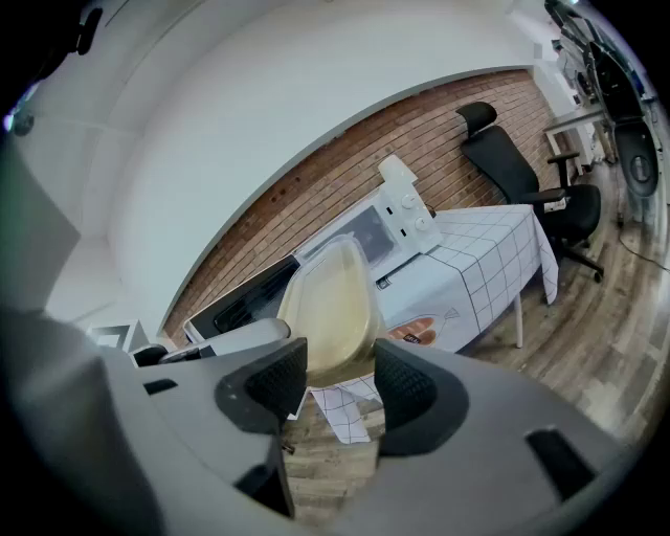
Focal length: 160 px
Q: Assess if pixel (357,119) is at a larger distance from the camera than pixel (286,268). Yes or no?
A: Yes
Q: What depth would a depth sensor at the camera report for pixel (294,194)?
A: 89.4 cm
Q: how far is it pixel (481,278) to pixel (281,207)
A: 100.8 cm
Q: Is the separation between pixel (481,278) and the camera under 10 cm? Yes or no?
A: No
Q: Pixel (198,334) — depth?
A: 17.3 cm
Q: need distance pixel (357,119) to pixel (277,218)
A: 74.7 cm
